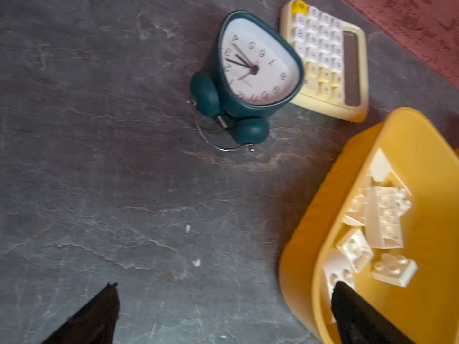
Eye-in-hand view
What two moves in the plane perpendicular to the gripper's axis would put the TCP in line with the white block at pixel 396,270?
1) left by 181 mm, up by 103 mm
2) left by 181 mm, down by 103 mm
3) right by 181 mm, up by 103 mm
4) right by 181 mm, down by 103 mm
4) right by 181 mm, down by 103 mm
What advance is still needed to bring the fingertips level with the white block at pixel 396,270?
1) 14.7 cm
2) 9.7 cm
2) 9.7 cm
